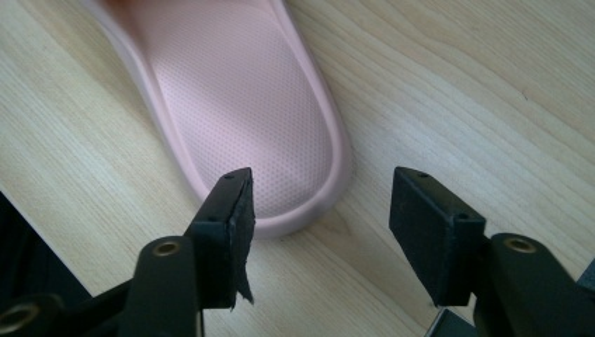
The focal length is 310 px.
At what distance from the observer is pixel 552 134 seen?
0.172 meters

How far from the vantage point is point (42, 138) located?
0.181m

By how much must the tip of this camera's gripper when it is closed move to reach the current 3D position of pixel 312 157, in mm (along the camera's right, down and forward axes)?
(-2, -11, 30)

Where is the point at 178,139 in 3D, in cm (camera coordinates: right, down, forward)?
(-5.8, -1.4, 15.0)

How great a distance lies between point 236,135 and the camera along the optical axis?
143 millimetres

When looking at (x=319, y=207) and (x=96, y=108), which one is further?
(x=96, y=108)

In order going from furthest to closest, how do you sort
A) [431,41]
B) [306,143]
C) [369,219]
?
[431,41], [369,219], [306,143]

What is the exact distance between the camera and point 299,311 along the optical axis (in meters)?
0.158

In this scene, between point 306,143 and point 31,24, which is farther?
point 31,24

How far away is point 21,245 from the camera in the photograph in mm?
175

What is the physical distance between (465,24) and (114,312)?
8.81 inches

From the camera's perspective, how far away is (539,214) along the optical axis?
0.164m

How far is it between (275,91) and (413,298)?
4.98 inches

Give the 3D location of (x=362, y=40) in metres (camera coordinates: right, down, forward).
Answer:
(0.041, -0.079, 0.188)

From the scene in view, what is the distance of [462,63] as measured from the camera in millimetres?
183

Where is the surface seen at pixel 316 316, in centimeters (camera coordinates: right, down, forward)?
(1.0, 7.7, 15.7)

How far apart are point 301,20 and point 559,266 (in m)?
0.180

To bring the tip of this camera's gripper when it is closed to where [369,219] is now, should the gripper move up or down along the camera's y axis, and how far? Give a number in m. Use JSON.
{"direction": "down", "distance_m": 0.021}

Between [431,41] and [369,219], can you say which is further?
[431,41]

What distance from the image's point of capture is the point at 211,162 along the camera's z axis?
14.4 centimetres

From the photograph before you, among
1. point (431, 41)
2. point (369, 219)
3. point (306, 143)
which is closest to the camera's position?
point (306, 143)

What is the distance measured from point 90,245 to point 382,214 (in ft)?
0.530

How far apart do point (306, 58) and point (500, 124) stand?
0.386 ft

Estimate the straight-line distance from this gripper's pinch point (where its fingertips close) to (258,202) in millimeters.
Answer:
39

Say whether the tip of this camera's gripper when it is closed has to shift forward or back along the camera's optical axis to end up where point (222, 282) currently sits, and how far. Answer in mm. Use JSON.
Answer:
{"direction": "back", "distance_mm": 40}

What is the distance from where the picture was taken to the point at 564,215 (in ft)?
0.536

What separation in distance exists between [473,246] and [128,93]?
0.636 ft
